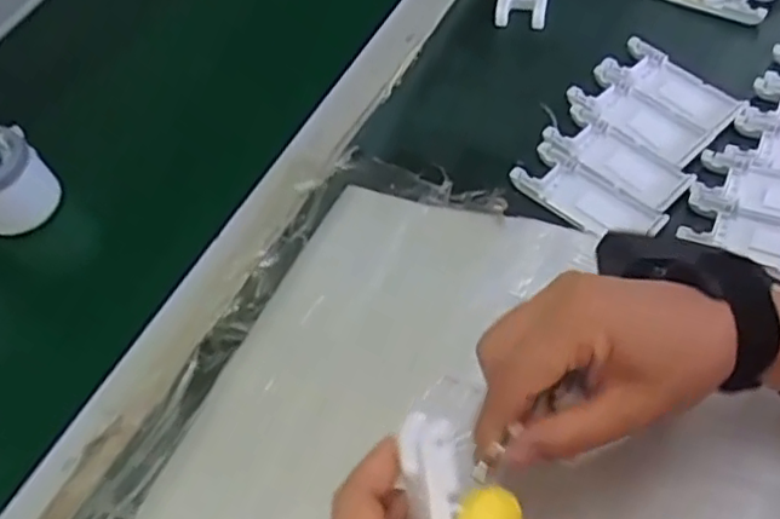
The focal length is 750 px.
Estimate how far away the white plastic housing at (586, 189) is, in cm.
50.1
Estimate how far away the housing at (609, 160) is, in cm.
51.9
